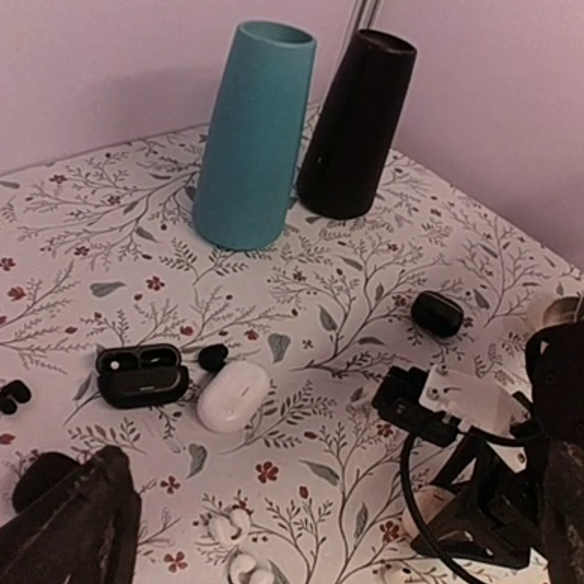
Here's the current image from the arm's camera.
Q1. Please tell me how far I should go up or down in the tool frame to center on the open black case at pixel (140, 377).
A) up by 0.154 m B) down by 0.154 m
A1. B

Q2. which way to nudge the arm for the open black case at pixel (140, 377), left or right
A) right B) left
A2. B

